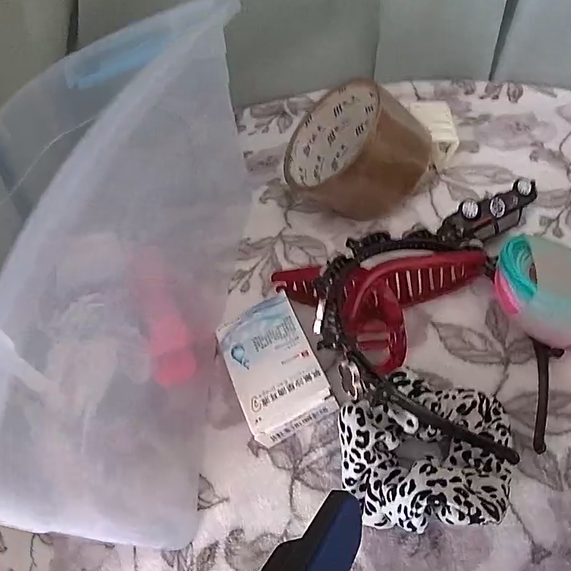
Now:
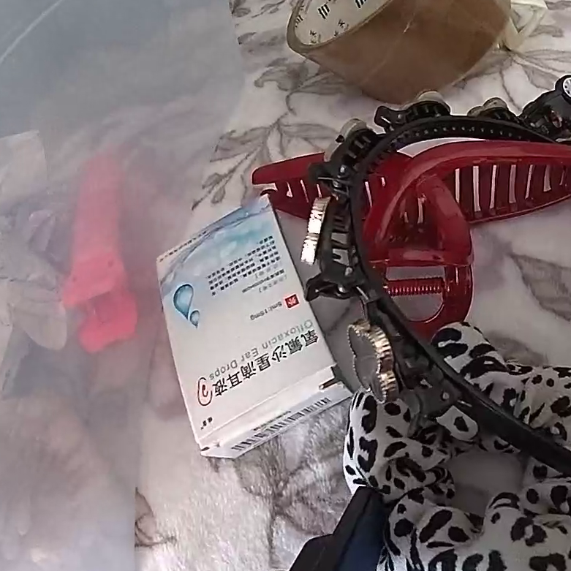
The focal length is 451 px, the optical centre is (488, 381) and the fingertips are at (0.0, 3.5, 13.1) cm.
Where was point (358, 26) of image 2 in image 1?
[330, 177]
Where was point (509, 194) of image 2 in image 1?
[430, 284]
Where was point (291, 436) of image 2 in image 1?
[303, 433]
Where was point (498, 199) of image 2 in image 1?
[424, 288]
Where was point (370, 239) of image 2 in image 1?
[347, 319]
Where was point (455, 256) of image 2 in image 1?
[394, 327]
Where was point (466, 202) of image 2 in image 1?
[403, 292]
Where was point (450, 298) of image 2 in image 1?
[393, 351]
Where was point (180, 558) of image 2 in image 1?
[231, 510]
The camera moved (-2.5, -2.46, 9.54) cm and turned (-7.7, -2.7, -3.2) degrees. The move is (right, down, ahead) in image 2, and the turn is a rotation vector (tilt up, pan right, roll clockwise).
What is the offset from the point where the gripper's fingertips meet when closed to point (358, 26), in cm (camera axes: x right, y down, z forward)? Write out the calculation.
In image 1: (330, 177)
Lens distortion: too large to triangulate
Depth by eye ≈ 11.7 cm
Right of the camera ≈ -4.6 cm
Down from the camera ≈ -12.5 cm
Offset = (right, down, depth) - fingertips = (-4.6, -12.5, 11.7) - (0.0, 3.5, 13.1) = (-4.6, -16.0, -1.4) cm
Between the fingers? no
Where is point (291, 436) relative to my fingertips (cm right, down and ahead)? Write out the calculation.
In image 1: (303, 433)
Lens distortion: significant, but it mostly cancels in the depth
With the camera's turn undone = (303, 433) rotated by (7.7, 2.7, 3.2) degrees = (327, 362)
Parallax in y = 362 - 436 = -74 px
Pixels from centre = 362 - 381 = -19 px
Depth = (focal length · move down - pixels from centre · move ahead) / parallax = (451 · (-2.46) - (-19) · 9.54) / (-74) = (-1109.46 - (-181.26)) / (-74) = -928.2 / (-74) = 12.5 cm
Right of the camera ≈ -5.9 cm
Down from the camera ≈ 1.7 cm
Offset = (right, down, depth) - fingertips = (-5.9, 1.7, 12.5) - (0.0, 3.5, 13.1) = (-5.9, -1.8, -0.6) cm
Between the fingers? no
